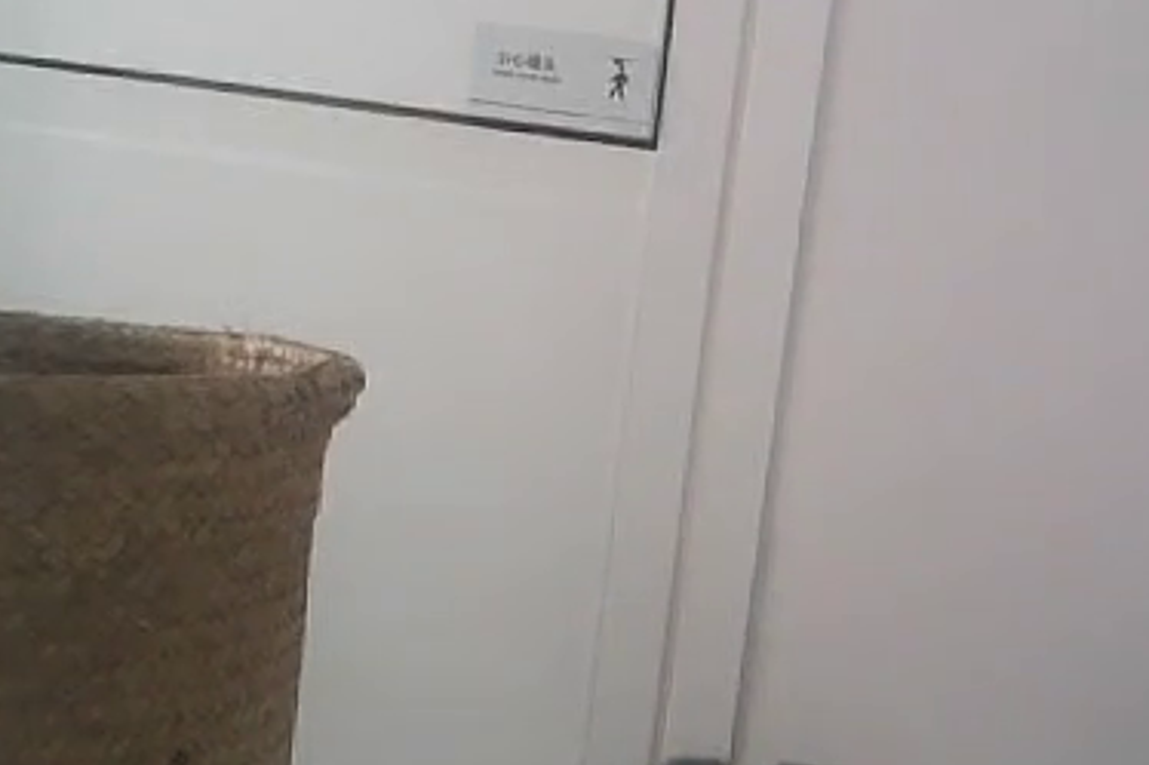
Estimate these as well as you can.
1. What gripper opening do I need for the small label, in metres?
0.067 meters
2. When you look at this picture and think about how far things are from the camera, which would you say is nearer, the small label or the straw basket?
The straw basket
